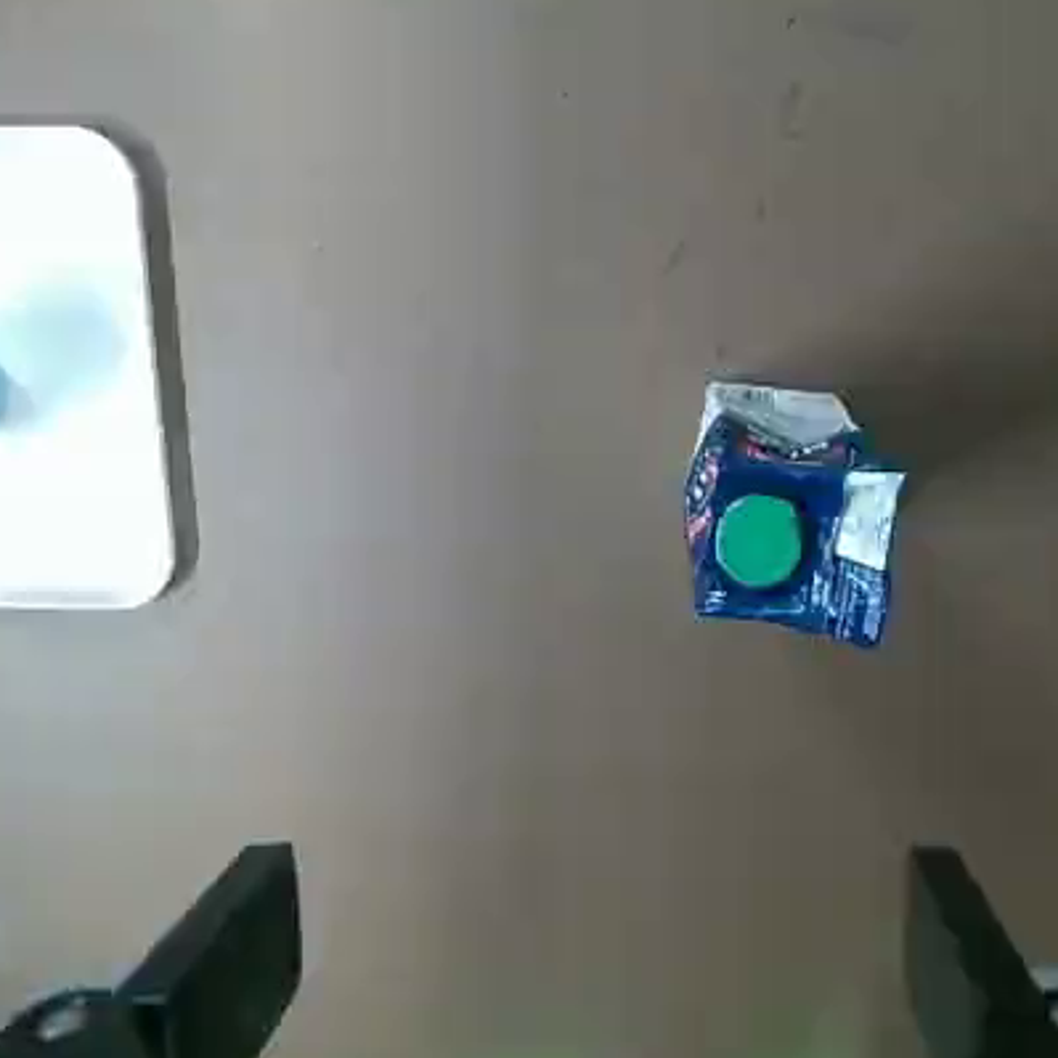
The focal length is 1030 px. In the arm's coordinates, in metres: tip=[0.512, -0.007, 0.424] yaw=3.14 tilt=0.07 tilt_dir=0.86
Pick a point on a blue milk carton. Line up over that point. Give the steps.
Blue milk carton: pixel (791, 521)
Where the gripper would land: (686, 479)
Offset right in the picture ≈ 0.044 m
Offset up in the picture ≈ 0.008 m, ignoring height (the point only appears below the landing spot because of the viewpoint)
Picture right, in the arm's axes = (cos(yaw), sin(yaw)) = (cos(3.14), sin(3.14)) = (-1.000, 0.002)
Picture up, in the arm's axes = (-sin(yaw), cos(yaw)) = (-0.002, -1.000)
Move = offset right · picture right + offset up · picture up = 0.044 · (-1.000, 0.002) + 0.008 · (-0.002, -1.000) = (-0.044, -0.008) m
New position = tip + move = (0.512, -0.007) + (-0.044, -0.008) = (0.468, -0.015) m
Distance to move = √((-0.044)² + (-0.008)²) = 0.045 m
Lined up to begin with (within 0.02 m)? 0.045 ≥ 0.02, so no
